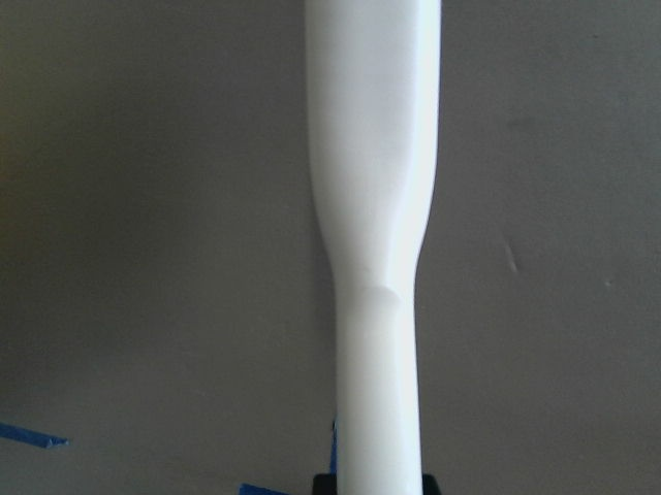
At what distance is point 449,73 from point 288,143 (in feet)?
0.301

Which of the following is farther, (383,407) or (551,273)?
(551,273)

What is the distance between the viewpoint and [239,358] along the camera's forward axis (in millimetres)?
284

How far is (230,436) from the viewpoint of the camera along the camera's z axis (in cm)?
29.1

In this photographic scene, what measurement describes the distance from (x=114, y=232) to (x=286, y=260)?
11.2cm

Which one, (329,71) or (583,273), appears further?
(583,273)

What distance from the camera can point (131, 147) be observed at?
0.938 feet

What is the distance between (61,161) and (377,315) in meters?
0.262

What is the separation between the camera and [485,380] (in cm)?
25.3

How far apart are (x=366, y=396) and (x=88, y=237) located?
0.246 metres

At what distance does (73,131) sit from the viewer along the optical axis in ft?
0.962

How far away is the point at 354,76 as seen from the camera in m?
0.127

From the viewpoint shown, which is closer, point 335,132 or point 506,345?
point 335,132

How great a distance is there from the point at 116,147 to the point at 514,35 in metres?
0.231

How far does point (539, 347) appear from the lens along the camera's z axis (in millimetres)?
246

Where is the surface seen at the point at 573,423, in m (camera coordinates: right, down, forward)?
(0.125, 0.092, 0.246)

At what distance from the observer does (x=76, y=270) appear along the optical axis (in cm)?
30.3

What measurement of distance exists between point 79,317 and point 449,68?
10.55 inches

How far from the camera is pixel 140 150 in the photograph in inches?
11.20

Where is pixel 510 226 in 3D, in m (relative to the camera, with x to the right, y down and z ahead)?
(0.091, -0.010, 0.243)

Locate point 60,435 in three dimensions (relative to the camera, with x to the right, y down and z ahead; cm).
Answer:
(-18.2, 12.7, 31.9)

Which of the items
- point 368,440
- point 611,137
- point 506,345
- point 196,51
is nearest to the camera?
point 368,440

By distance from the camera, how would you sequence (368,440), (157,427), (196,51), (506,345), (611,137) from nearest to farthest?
(368,440) < (611,137) < (506,345) < (196,51) < (157,427)
